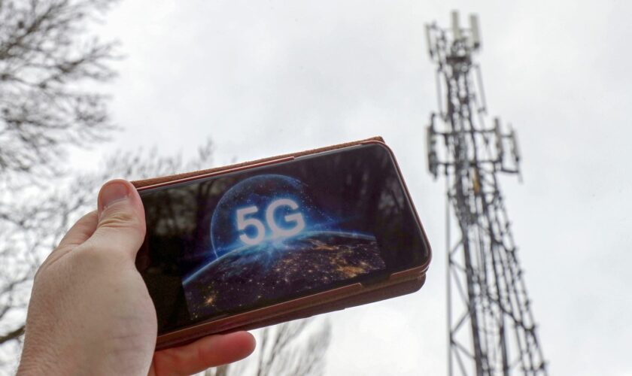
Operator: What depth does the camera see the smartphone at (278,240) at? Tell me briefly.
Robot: From the lens, the smartphone at (278,240) is about 42 cm away.
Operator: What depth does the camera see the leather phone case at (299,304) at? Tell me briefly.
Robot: From the lens, the leather phone case at (299,304) is about 41 cm away.
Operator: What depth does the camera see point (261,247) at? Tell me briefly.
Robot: From the lens, point (261,247) is about 42 cm away.
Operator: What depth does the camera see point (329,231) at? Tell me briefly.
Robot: From the lens, point (329,231) is about 43 cm away.
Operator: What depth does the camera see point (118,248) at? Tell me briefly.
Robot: From the lens, point (118,248) is about 39 cm away.
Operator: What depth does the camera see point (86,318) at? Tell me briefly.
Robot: From the lens, point (86,318) is about 36 cm away.
